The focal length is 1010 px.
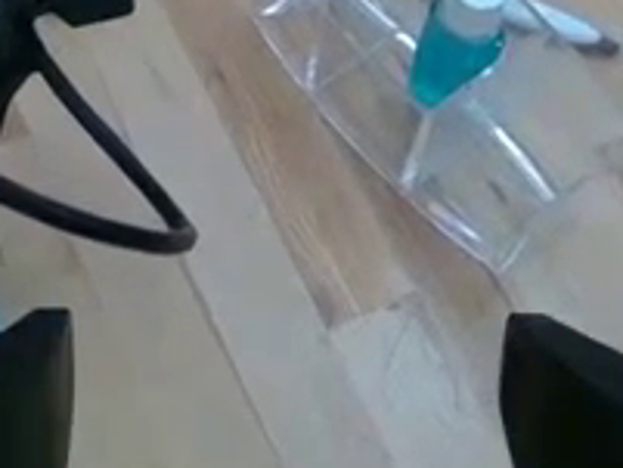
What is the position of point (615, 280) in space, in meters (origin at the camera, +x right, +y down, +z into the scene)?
(0.133, 0.020, 0.469)

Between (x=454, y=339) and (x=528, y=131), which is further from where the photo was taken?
(x=528, y=131)

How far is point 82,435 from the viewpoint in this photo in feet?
1.395

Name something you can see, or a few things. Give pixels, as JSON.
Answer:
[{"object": "clear plastic cup", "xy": [419, 122]}]

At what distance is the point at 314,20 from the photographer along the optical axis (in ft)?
1.667

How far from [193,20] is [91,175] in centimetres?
9.8

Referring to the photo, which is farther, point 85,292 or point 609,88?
point 609,88

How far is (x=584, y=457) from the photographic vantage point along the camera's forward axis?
91 millimetres

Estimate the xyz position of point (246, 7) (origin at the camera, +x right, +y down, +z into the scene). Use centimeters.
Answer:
(-3.4, -11.5, 50.9)

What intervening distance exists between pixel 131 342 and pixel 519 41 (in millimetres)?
242

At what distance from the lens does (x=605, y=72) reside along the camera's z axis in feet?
1.667

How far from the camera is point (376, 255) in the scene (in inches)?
18.30

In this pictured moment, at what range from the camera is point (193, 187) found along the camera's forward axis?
0.470 m

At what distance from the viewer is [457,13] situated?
1.348ft

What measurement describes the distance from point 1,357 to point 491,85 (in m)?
0.436

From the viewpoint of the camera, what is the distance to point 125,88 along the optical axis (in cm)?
48.7

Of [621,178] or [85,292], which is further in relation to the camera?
[621,178]

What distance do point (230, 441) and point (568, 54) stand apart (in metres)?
0.252
